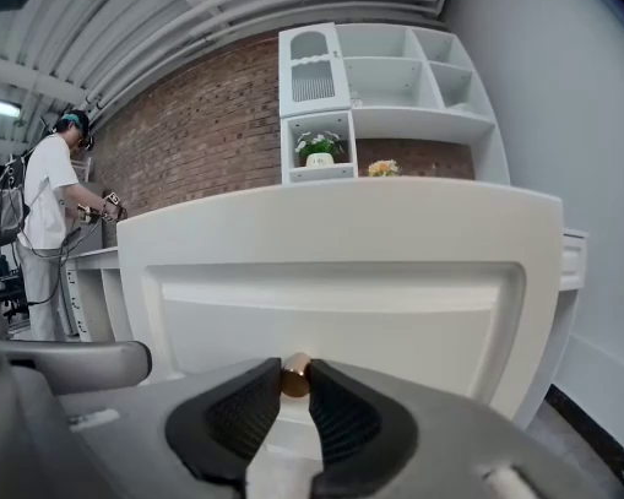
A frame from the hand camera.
| depth reading for the small brass drawer knob at pixel (296, 374) | 9.3 cm |
| viewer distance to the surface at (348, 293) | 10.7 cm |
| measured distance the small brass drawer knob at pixel (296, 374) to the surface at (158, 234) | 13.8 cm |
